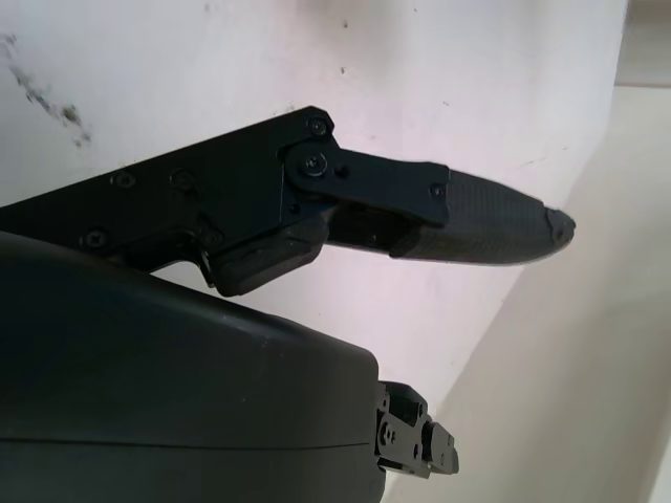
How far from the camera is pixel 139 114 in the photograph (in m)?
0.177

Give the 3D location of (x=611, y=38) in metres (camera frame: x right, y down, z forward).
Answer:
(0.455, -0.365, 0.694)

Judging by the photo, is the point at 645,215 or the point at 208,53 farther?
the point at 645,215

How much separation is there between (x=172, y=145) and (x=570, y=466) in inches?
26.90

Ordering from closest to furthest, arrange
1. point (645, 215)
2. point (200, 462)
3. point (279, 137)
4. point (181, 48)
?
point (200, 462)
point (279, 137)
point (181, 48)
point (645, 215)

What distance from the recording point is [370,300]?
0.360 metres

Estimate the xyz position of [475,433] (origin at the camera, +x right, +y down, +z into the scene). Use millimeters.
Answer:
(199, 275, 624)

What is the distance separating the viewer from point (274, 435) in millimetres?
71

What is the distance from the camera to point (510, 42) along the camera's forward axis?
1.380ft

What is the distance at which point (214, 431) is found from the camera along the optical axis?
0.206ft

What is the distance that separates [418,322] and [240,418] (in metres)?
0.391

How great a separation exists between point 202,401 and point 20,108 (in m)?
0.148

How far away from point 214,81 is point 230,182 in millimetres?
142

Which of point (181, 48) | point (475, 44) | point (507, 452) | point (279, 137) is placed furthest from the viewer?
point (507, 452)

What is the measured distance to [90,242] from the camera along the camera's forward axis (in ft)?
0.227

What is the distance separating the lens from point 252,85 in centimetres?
21.4

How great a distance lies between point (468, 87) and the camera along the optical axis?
385 mm

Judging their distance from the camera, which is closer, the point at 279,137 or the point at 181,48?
the point at 279,137

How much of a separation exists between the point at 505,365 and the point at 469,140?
1.391 ft

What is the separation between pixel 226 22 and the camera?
7.62 inches

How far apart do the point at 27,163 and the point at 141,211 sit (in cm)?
11.7

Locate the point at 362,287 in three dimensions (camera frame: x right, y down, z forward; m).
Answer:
(0.015, 0.029, 0.346)

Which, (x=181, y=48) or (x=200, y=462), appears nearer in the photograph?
(x=200, y=462)
